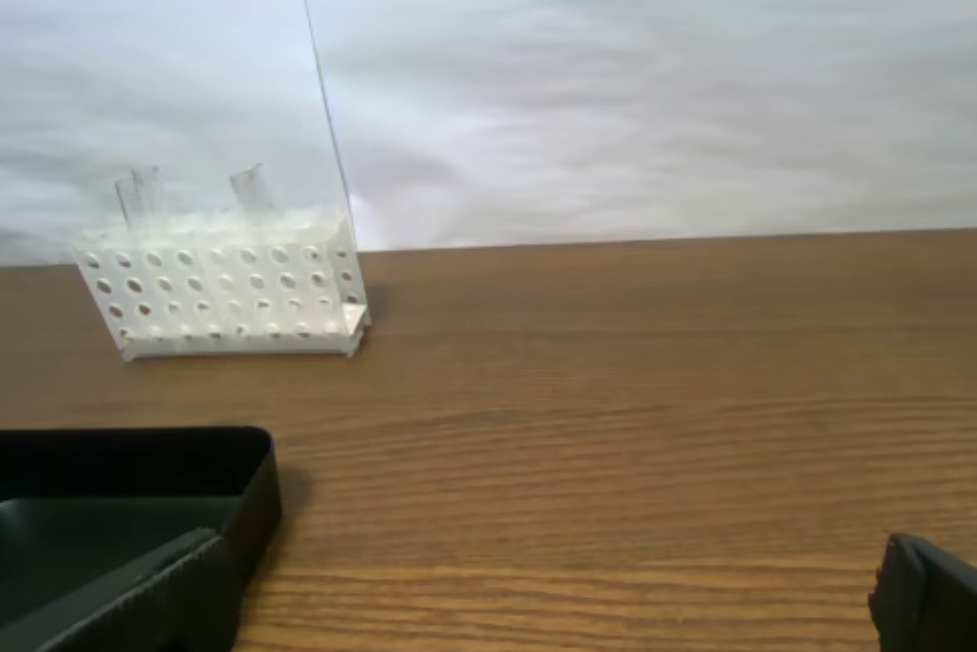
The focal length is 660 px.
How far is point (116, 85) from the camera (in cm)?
56.0
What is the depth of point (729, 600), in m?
0.29
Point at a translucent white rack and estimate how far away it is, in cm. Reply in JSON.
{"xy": [214, 281], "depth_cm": 45.5}
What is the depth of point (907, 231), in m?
0.61
